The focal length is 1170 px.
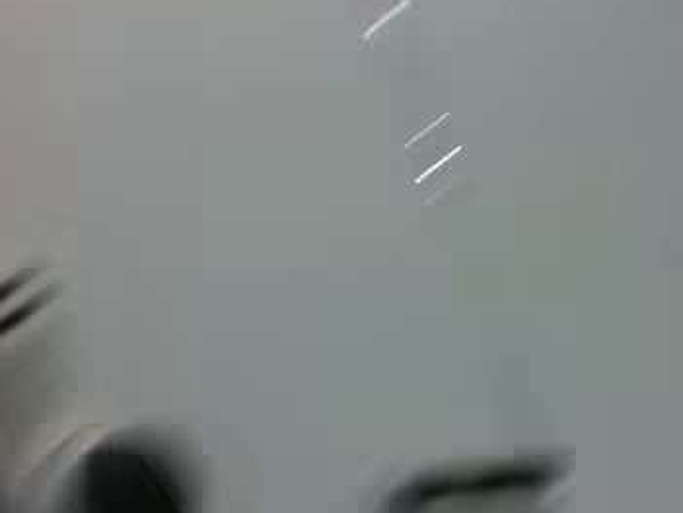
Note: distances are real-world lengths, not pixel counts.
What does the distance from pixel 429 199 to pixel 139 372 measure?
245mm

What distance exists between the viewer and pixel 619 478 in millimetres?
874

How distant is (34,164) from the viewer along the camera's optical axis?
2.810ft

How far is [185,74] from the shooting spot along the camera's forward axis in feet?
2.894

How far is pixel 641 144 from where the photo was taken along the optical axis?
0.923 meters

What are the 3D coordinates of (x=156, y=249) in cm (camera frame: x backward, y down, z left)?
(-85.8, -0.5, 13.0)

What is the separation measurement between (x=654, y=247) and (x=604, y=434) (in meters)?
0.153

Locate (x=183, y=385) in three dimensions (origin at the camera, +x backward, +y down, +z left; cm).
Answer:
(-84.6, 9.1, 10.9)

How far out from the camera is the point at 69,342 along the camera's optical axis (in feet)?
2.753

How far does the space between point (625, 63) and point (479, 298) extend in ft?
0.760

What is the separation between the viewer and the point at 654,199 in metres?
0.916

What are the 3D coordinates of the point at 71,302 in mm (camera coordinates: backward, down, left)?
(-844, 31, 186)

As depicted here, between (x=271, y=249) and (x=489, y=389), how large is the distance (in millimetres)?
192

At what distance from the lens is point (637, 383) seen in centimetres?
88.7

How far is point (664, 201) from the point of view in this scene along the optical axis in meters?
0.917

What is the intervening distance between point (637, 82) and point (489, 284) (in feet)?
0.692

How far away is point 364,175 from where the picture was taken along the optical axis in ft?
2.911

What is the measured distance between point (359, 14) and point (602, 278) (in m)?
0.278
